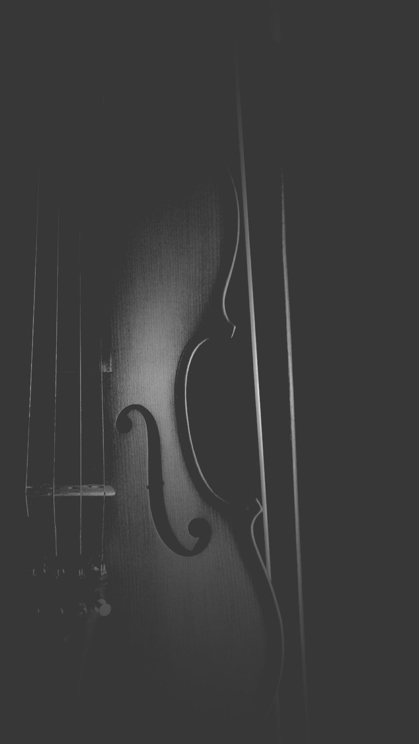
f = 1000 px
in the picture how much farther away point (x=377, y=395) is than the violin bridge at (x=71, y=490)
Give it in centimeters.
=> 9.1 centimetres
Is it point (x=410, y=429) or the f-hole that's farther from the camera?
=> Point (x=410, y=429)
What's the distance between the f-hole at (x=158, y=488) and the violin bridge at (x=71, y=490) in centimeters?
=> 4.0 centimetres
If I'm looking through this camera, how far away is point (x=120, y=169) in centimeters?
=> 48.2 centimetres
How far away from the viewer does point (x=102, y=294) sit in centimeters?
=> 47.6 centimetres
